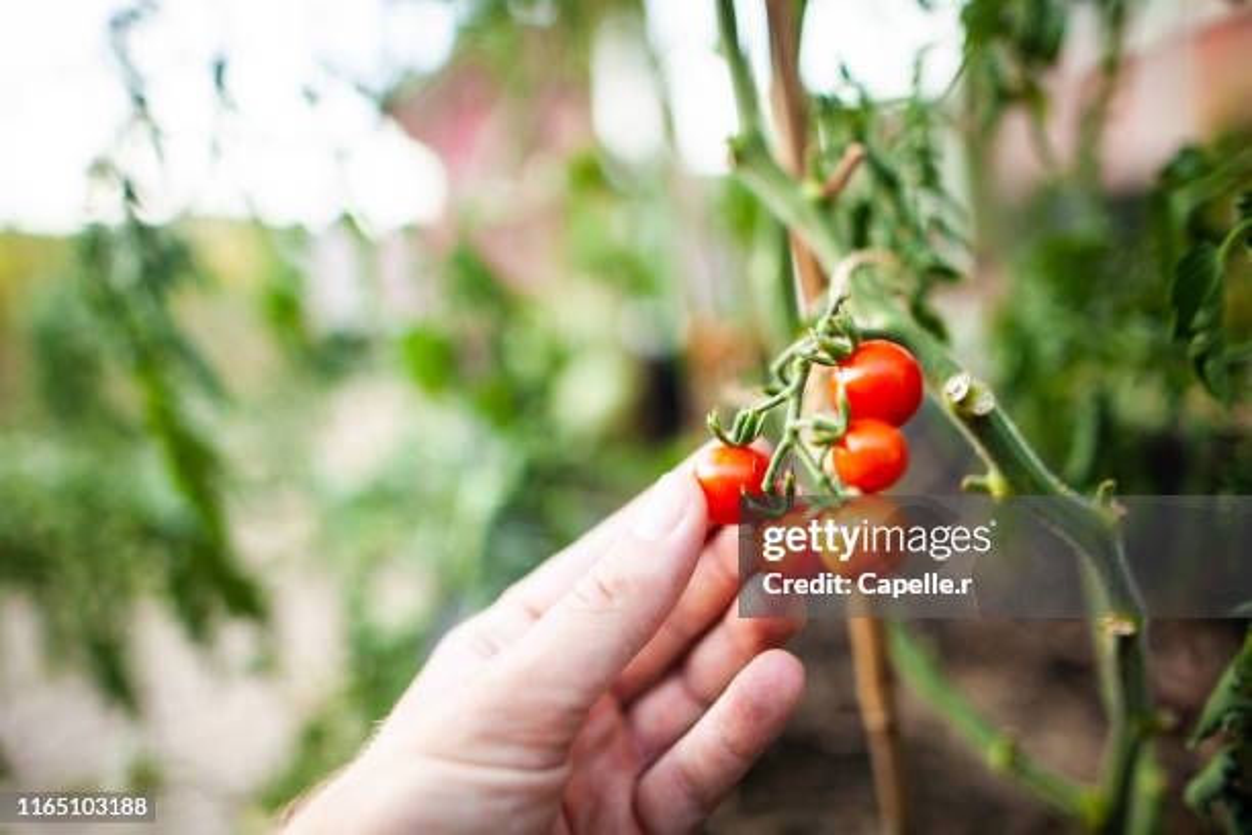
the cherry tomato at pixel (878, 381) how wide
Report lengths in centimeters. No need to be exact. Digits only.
2
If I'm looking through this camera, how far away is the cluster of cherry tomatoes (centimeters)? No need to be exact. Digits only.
28
